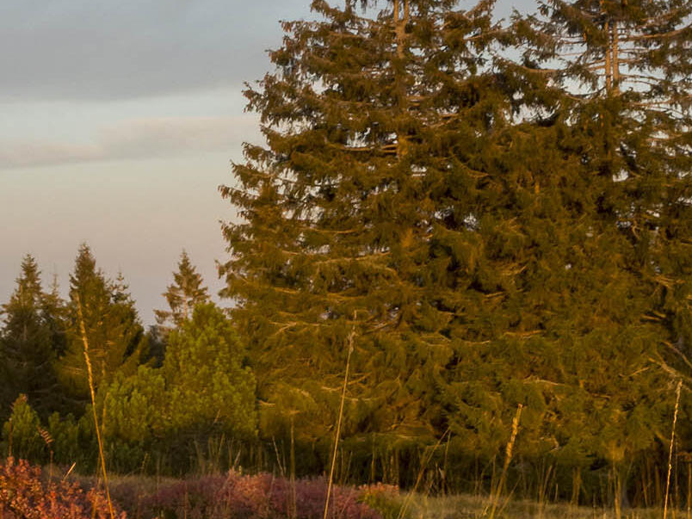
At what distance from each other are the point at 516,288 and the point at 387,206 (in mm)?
2994

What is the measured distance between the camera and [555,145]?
23.9 meters

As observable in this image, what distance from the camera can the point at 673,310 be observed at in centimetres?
2560

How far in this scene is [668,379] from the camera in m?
24.4

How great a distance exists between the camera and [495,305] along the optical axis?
23099 mm

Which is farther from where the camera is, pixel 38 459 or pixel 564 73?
pixel 564 73

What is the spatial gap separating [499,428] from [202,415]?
20.4 ft

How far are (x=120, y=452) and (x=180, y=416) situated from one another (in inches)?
160

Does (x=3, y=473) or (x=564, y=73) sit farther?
(x=564, y=73)

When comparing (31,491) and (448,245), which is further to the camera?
(448,245)

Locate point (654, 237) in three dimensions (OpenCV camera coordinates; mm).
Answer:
(6406, -467, 25543)

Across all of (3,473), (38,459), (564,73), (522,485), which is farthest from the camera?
(564,73)

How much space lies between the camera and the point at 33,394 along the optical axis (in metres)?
45.9

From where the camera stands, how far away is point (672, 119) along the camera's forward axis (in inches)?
1069

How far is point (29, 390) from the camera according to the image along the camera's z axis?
4576cm

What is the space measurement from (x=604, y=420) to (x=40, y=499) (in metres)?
20.6

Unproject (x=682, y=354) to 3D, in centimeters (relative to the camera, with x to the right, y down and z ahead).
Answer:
(720, 209, 2633)

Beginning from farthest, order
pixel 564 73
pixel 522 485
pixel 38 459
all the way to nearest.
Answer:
pixel 564 73 > pixel 38 459 > pixel 522 485

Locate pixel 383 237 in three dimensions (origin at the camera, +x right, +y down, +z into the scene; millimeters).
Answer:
(693, -441, 23684)

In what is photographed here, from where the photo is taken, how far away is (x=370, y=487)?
10.0 m

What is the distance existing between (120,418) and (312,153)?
23.5ft

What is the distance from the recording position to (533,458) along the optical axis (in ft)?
74.0

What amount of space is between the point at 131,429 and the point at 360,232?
6.52 m
